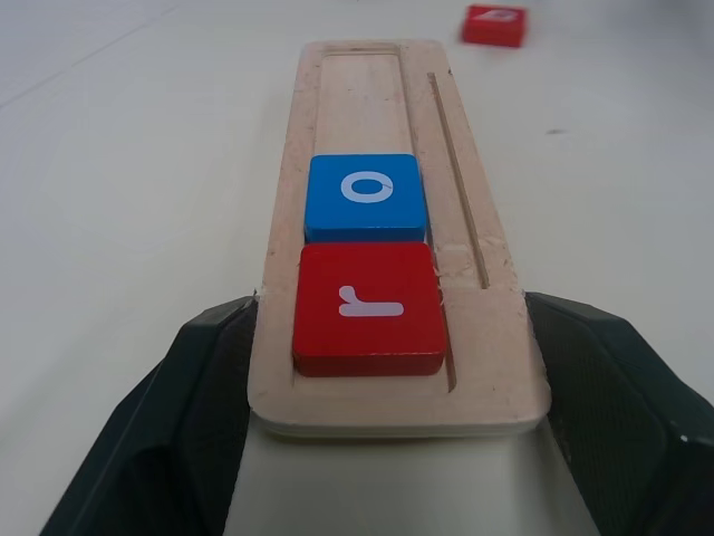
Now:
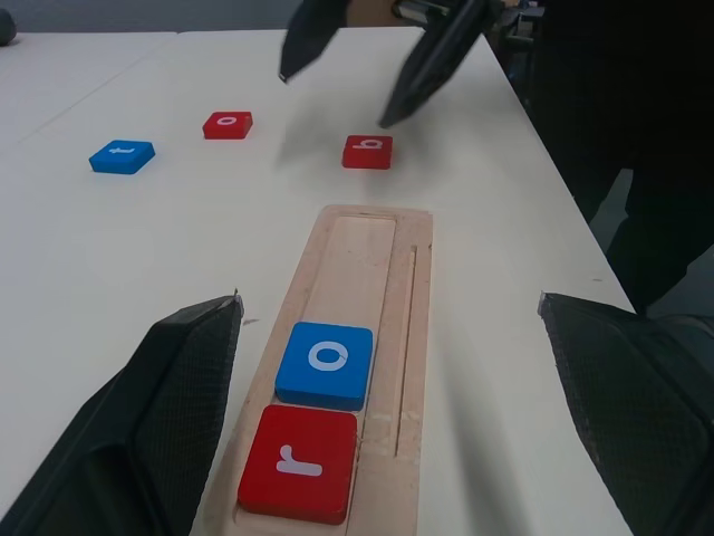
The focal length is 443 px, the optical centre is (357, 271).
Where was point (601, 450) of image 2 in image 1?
on the gripper
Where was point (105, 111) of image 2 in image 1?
out of view
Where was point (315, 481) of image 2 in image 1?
moved
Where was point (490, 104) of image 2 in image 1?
out of view
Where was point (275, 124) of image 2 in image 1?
out of view
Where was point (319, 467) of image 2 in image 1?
moved
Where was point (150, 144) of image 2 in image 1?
out of view
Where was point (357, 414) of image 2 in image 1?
moved
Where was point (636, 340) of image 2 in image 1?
on the gripper
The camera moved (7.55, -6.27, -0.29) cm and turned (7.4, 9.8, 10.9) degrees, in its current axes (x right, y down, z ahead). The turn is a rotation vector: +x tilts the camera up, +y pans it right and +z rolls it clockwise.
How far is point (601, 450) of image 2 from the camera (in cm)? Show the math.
Same point in image 1: it moves with the camera, so can't triangulate
Depth by eye ≈ 7.9 cm
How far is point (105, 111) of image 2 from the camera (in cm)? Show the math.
Same point in image 1: out of view, so can't triangulate
Depth by eye ≈ 36.4 cm
